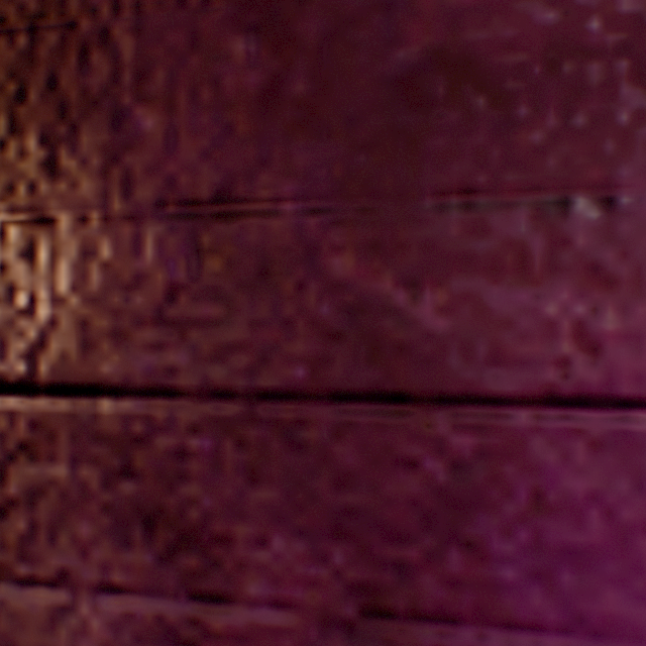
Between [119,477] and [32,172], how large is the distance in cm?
68

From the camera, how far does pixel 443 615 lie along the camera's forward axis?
23.8 inches

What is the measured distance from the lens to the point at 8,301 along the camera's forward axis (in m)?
0.70

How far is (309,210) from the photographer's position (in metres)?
0.63

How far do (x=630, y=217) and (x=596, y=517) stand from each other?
1.76ft

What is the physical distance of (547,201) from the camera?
0.58 metres

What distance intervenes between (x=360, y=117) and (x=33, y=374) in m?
0.86

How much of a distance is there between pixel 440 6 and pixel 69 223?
2.79 feet

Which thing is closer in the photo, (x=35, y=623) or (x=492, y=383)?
(x=492, y=383)

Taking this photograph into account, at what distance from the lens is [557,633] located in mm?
583

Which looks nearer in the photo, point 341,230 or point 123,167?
point 341,230

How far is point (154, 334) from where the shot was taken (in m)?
0.66

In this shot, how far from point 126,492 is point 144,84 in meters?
0.84

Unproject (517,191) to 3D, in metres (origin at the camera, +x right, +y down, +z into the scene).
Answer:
(0.36, -0.24, 0.59)

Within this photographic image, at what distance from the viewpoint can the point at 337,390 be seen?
0.62 metres

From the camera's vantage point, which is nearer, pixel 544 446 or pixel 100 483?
pixel 544 446

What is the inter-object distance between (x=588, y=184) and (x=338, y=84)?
0.50 m

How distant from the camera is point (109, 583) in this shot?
67 cm

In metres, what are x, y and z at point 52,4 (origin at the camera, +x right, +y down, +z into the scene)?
(-0.57, -0.68, 0.69)

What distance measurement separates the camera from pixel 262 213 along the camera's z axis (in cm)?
64

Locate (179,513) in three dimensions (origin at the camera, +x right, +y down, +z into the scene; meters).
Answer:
(-0.29, 0.39, 0.66)
